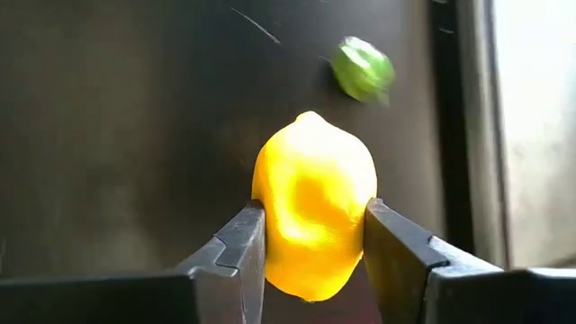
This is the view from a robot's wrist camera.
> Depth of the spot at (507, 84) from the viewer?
249 millimeters
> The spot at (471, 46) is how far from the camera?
218 millimeters
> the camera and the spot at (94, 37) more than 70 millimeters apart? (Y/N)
Y
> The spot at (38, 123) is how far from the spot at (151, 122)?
50 millimeters
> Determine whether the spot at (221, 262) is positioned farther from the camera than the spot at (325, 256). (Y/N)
N
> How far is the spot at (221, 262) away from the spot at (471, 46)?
243 millimeters
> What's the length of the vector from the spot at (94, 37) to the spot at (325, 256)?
156 millimeters
